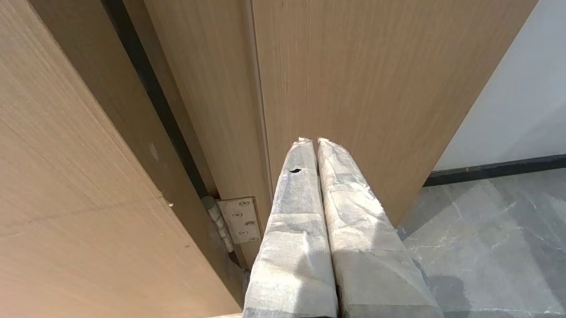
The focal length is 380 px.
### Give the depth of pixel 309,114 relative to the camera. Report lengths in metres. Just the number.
0.313

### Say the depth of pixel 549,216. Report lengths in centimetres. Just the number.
79.2

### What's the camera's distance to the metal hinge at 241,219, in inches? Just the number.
20.5

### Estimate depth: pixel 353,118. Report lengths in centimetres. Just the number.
32.4

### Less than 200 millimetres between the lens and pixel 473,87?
no

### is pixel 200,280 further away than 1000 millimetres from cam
no

